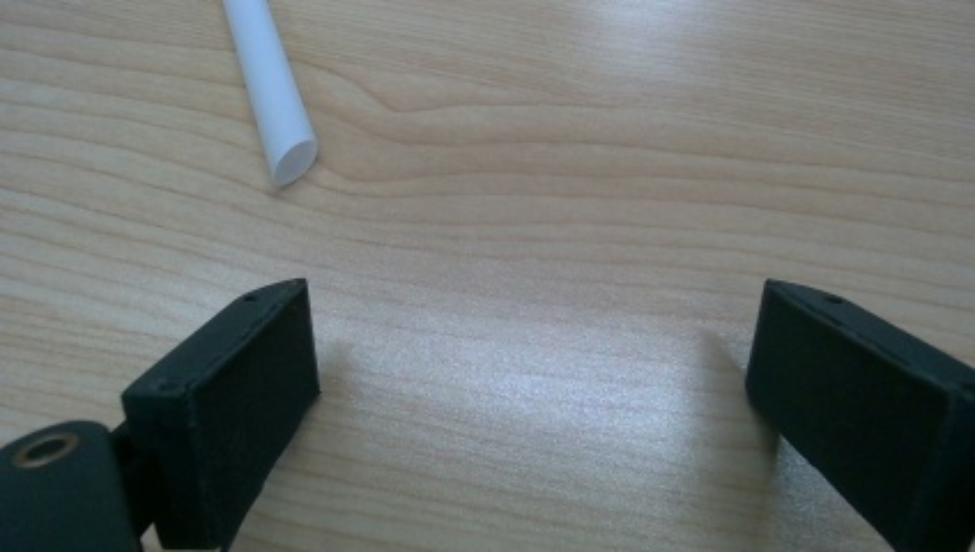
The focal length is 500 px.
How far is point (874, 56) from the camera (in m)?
0.145
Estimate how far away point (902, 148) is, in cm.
12.9
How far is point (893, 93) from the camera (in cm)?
13.8
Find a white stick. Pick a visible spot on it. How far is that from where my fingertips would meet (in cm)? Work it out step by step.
Where the fingertips would meet: at (526, 304), depth ≈ 11.2 cm
White stick: at (288, 141), depth ≈ 11.7 cm
Forward = object depth - fingertip depth = 11.7 - 11.2 = 0.5 cm
Right of the fingertips ≈ -5.5 cm
Down from the fingertips ≈ -3.8 cm
Total distance = sqrt(forward^2 + right^2 + down^2) = sqrt(0.5^2 + (-5.5)^2 + (-3.8)^2) = 6.7 cm
